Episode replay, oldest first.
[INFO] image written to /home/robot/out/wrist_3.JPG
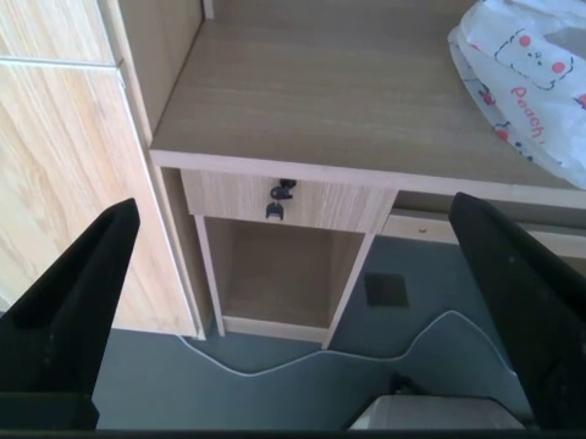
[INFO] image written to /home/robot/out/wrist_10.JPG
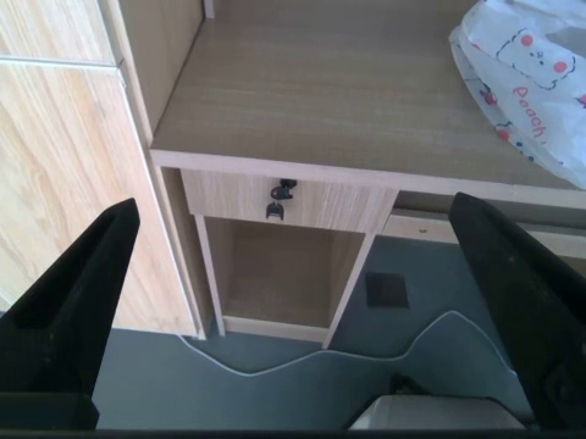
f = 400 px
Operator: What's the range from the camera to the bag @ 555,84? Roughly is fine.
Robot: 45 cm
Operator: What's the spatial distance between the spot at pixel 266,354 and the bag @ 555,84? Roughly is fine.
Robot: 92 cm
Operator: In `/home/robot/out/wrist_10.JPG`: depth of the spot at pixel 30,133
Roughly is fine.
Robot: 46 cm
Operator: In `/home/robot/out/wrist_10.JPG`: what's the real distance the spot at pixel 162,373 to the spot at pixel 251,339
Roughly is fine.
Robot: 27 cm
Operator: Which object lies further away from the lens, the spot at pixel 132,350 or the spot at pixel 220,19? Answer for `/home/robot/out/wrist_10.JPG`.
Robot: the spot at pixel 132,350
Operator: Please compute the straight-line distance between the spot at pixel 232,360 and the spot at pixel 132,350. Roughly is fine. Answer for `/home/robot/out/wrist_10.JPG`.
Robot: 30 cm
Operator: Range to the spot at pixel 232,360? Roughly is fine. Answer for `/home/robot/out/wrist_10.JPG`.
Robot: 110 cm
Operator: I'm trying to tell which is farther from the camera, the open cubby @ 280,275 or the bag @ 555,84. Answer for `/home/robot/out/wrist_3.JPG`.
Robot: the open cubby
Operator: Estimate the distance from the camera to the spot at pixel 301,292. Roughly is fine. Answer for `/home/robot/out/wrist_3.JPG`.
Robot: 106 cm
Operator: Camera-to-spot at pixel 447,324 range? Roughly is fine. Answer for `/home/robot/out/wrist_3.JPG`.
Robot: 118 cm
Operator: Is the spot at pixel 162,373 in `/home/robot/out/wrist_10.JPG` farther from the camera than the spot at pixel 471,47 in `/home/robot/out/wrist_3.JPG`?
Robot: yes
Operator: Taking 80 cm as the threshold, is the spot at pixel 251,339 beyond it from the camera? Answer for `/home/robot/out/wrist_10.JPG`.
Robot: yes
